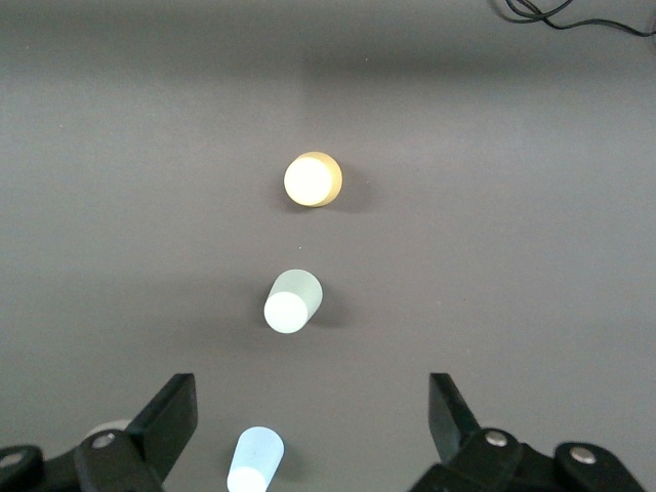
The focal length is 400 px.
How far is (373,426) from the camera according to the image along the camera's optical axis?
0.623 meters

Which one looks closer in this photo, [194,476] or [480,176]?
[480,176]

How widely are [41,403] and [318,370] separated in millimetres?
469

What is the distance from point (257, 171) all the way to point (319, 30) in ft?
0.674

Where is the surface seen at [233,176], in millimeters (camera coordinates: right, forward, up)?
(-139, 566, 101)

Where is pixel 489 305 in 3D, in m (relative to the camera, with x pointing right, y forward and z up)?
(0.231, 0.576, -0.085)

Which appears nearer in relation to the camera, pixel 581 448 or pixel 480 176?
pixel 581 448

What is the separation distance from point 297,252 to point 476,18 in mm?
391

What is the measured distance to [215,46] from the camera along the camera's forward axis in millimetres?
535

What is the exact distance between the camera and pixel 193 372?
0.626 meters

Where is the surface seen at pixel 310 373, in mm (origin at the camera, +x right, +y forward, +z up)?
(-32, 614, -195)

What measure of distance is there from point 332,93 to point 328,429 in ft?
1.665

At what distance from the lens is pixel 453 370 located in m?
0.597

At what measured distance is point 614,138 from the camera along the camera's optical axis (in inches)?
20.63

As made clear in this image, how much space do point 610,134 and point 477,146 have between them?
175 millimetres

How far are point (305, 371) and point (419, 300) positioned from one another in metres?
0.206

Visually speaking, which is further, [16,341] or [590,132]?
[16,341]

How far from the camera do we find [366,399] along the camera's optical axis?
0.615 metres

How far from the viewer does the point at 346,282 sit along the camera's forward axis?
58.4 centimetres

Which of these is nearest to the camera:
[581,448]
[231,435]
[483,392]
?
[581,448]

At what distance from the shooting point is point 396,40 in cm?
52.0

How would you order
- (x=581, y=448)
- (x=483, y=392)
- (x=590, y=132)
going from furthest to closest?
(x=483, y=392) > (x=590, y=132) > (x=581, y=448)

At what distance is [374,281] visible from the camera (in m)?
0.580
